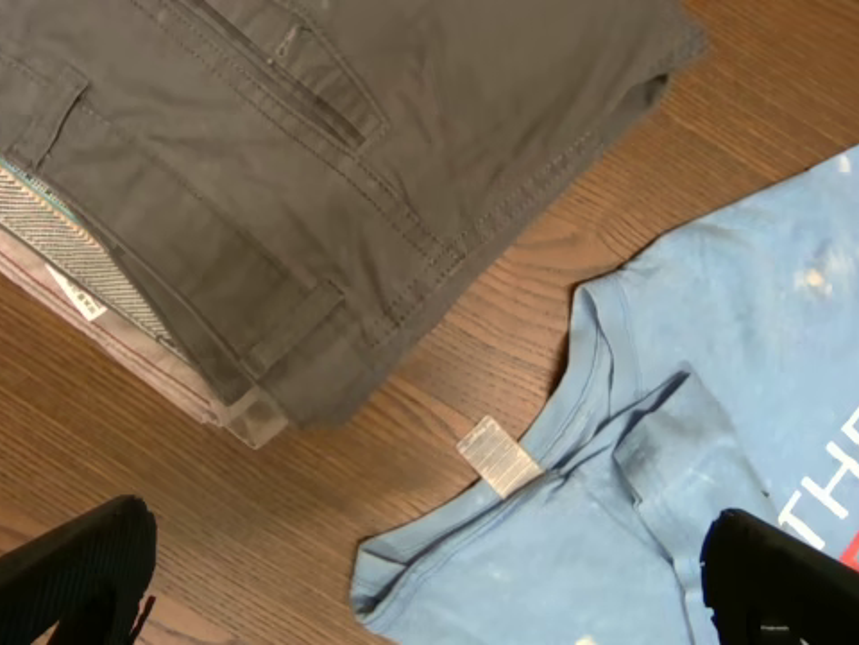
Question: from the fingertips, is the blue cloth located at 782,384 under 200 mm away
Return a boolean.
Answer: false

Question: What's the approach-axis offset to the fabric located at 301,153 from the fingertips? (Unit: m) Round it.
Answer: 0.19

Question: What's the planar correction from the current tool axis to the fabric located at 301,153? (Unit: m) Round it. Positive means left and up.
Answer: 0.06, 0.03

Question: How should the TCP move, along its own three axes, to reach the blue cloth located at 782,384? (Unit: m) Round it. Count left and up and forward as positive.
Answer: -0.20, -0.11, 0.22

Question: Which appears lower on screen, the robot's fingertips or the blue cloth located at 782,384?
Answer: the robot's fingertips

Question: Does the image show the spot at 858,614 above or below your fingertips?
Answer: below

